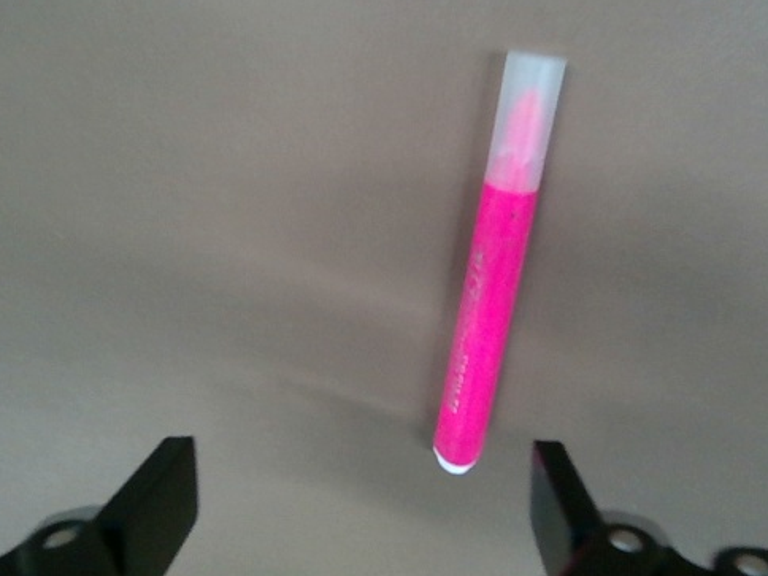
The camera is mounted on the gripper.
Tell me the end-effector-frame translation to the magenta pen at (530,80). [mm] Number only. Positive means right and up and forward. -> (+42, +100, +7)
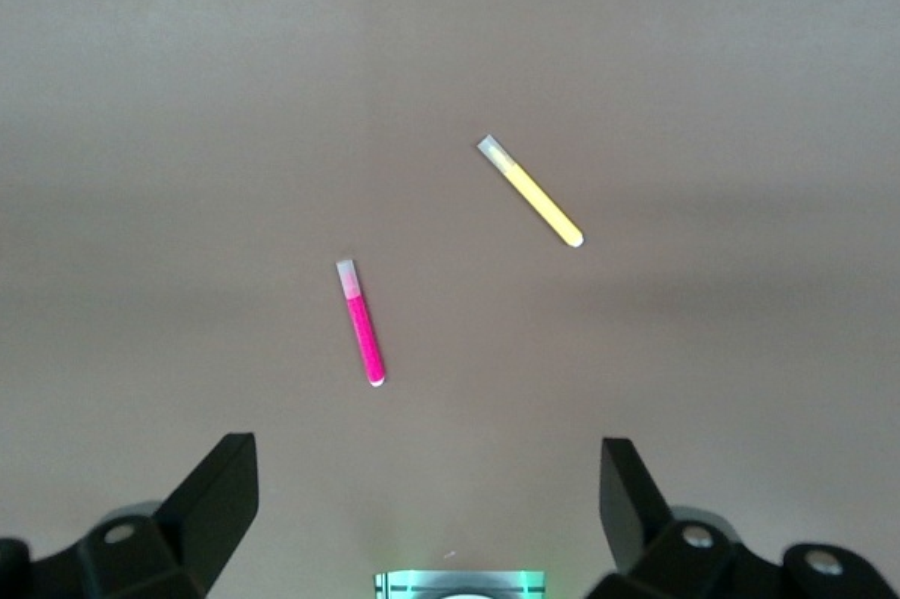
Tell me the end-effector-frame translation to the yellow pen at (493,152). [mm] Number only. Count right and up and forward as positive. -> (+33, +94, +373)
